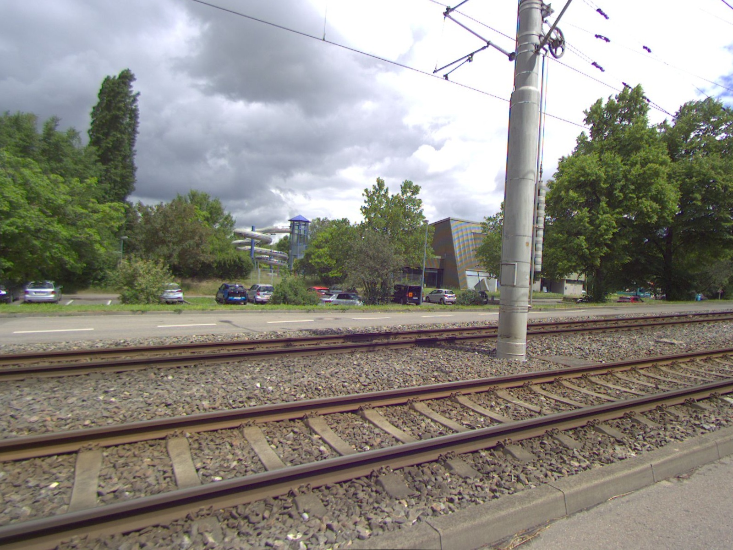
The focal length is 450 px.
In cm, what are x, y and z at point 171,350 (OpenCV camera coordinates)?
(-335, 125, 796)

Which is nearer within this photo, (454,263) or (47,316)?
(47,316)

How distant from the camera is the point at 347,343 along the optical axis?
8148mm

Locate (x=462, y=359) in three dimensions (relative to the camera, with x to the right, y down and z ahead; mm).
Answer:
(1578, 1332, 7340)

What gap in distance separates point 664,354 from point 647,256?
93.3 ft

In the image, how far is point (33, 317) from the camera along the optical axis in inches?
526

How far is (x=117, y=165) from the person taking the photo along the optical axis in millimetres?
47426

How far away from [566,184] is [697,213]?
443 inches

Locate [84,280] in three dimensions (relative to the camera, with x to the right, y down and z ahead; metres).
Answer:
(-22.72, 0.44, 37.83)

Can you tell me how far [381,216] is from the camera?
4041cm

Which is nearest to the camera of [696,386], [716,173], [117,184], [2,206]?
[696,386]

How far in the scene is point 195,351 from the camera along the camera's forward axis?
798 centimetres

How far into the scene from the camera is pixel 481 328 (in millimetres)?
11767

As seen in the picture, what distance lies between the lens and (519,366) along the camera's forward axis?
715 cm

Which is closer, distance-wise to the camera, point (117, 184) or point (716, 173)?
point (716, 173)

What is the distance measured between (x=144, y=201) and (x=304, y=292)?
70.4 feet

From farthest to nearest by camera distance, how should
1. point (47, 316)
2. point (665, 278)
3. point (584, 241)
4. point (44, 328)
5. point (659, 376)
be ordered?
point (665, 278)
point (584, 241)
point (47, 316)
point (44, 328)
point (659, 376)

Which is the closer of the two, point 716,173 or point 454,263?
point 716,173

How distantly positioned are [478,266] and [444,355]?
59159 millimetres

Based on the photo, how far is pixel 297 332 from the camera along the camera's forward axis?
987 cm

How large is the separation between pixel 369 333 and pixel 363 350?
7.83ft

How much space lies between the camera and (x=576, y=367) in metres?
6.94

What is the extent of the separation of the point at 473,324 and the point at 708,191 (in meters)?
27.2
